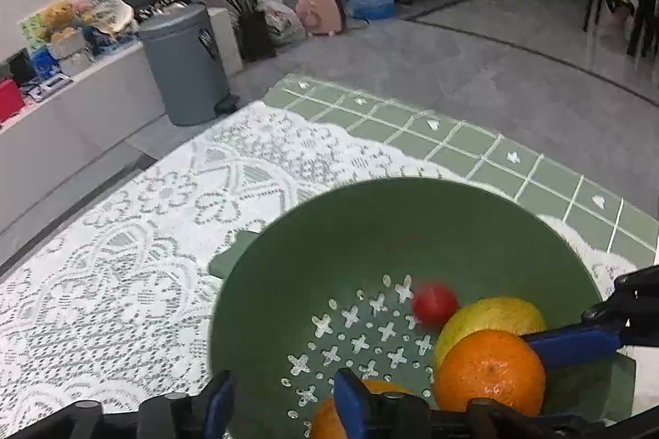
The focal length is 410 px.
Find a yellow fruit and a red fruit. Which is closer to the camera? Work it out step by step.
Yellow fruit: at (511, 314), depth ≈ 18.5 cm
Red fruit: at (435, 302), depth ≈ 23.6 cm
Comparison: 18.5 < 23.6
Closer to the camera: yellow fruit
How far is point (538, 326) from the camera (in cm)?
18.7
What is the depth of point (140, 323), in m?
0.305
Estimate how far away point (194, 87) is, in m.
1.259
